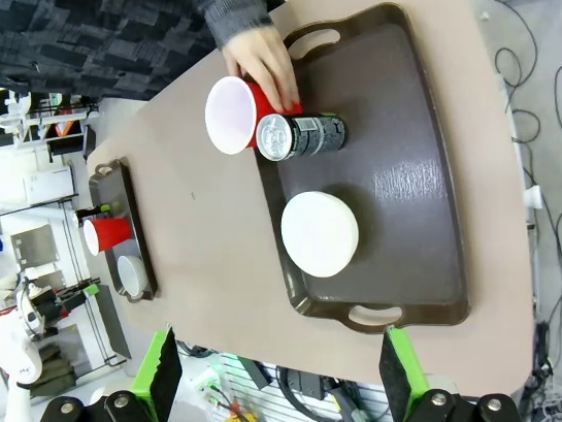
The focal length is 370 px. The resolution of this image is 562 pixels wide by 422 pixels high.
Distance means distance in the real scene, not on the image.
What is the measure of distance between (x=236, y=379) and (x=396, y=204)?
833 millimetres

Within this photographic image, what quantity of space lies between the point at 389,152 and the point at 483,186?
0.123 meters

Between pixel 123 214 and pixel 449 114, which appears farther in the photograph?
pixel 123 214

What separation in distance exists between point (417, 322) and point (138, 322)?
967mm

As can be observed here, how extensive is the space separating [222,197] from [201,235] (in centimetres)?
11.6

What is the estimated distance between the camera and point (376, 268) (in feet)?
1.607

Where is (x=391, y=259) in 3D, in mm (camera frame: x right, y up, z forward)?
(144, -62, 472)

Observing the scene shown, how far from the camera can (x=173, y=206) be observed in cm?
80.9

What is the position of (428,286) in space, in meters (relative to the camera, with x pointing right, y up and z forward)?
(0.187, -0.093, 0.443)

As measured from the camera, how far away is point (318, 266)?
484 mm

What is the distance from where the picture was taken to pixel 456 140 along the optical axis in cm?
38.6

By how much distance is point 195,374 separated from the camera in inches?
42.17

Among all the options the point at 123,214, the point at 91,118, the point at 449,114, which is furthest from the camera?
the point at 91,118

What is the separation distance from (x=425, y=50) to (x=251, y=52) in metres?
0.211

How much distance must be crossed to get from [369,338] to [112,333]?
438.7 centimetres

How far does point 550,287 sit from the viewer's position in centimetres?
107.5

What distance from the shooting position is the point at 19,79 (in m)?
0.547

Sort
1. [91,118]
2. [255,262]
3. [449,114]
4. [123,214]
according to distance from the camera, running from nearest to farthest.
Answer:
[449,114]
[255,262]
[123,214]
[91,118]

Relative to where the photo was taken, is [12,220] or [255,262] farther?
[12,220]

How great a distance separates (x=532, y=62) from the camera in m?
0.999

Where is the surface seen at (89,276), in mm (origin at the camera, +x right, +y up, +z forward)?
(-2377, -781, 4174)

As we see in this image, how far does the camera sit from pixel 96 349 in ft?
13.398

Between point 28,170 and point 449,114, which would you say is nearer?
point 449,114
